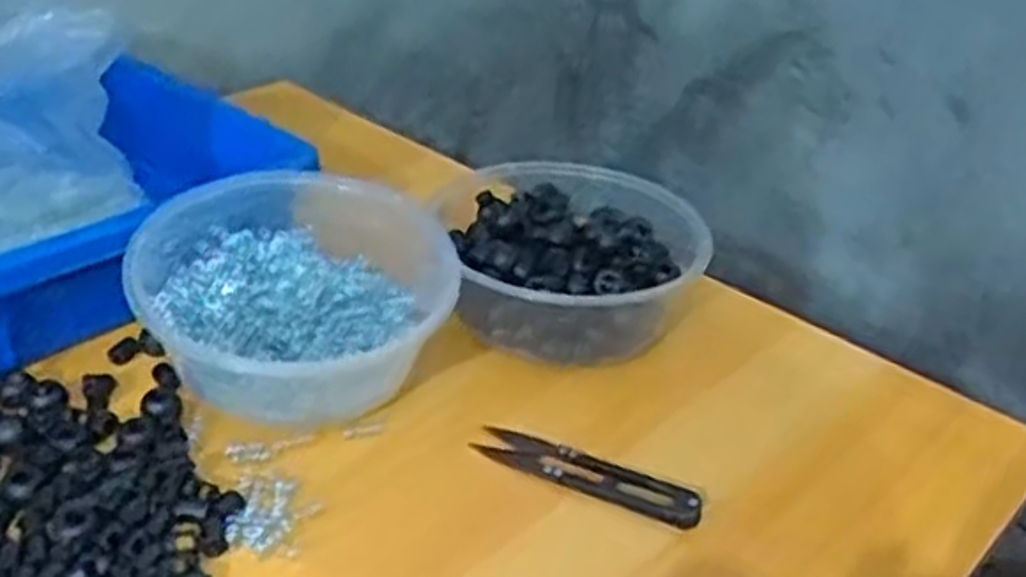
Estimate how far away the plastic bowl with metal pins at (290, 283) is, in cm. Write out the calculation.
Edge pixels: (123, 287), (460, 287)
Actual span ≈ 15.6 cm
Span in the image = 460 − 123 = 337 px
Focal length ≈ 1080 px
Distance from the camera = focal length × actual span ÷ span in the image = 1080 × 15.6 ÷ 337 = 50.0 cm
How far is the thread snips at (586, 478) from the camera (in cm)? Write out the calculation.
Edge pixels: (470, 444), (697, 525)
Actual span ≈ 10.4 cm
Span in the image = √((697 − 470)² + (525 − 444)²) = 241 px
Distance from the camera = focal length × actual span ÷ span in the image = 1080 × 10.4 ÷ 241 = 46.6 cm
